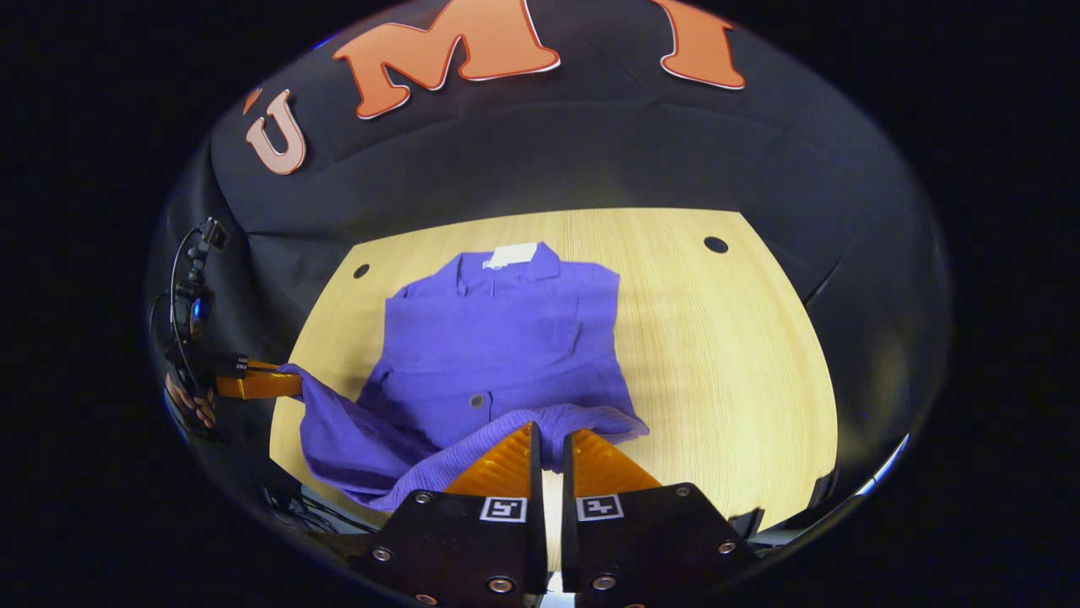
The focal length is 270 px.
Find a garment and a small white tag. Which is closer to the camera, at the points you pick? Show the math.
Garment: at (496, 361), depth ~ 35.8 cm
Small white tag: at (511, 254), depth ~ 52.3 cm
Depths: 35.8 < 52.3
Answer: garment
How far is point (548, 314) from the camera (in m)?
0.417
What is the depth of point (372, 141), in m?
0.353
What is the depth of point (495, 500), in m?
0.068
